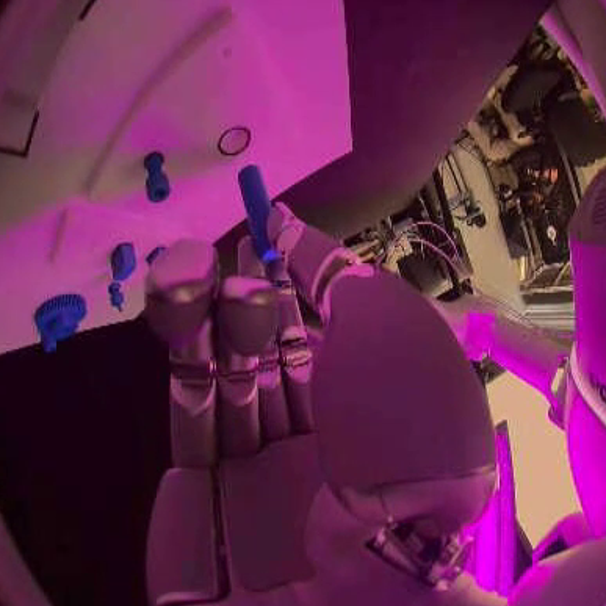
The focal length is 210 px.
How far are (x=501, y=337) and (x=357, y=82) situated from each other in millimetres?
487

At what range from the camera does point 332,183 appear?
0.251 metres

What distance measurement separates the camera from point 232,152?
0.126 m

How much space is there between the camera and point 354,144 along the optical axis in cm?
18.9

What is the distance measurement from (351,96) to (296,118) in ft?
0.143

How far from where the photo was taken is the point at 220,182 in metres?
0.148

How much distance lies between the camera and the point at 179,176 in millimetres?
118

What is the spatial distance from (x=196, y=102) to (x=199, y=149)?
0.096 feet

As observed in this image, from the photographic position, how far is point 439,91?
0.136 m

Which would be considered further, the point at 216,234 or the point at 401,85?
the point at 216,234

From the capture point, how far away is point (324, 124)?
0.476ft

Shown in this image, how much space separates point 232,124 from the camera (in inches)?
4.18

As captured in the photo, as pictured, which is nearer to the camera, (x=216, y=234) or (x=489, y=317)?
(x=216, y=234)

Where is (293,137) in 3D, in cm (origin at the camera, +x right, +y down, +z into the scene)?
(-0.9, -10.2, 14.5)

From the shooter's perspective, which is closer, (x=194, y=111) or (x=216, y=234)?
(x=194, y=111)

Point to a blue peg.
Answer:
(256, 209)

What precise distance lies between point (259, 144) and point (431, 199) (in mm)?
510

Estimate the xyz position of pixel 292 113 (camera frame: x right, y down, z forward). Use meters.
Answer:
(-0.010, -0.102, 0.122)
